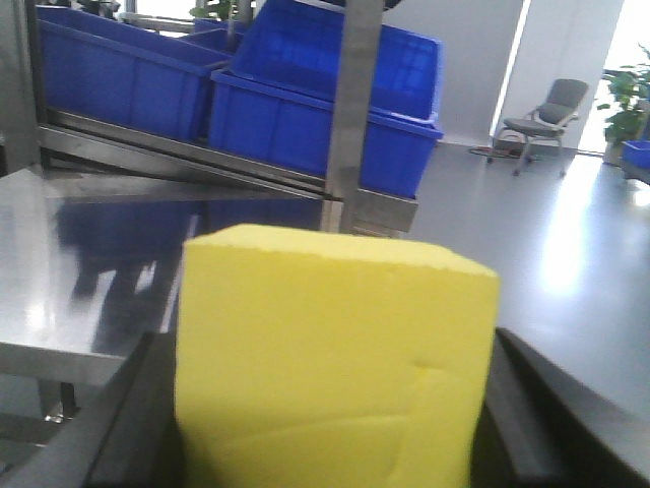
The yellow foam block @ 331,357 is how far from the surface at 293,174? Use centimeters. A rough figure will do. about 93 cm
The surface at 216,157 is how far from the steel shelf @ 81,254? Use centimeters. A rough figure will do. about 40 cm
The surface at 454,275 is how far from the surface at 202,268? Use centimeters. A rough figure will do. about 4 cm
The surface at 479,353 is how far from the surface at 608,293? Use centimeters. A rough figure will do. about 280 cm
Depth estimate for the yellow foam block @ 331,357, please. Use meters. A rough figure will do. about 0.08 m
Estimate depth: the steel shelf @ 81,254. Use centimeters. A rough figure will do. about 66 cm
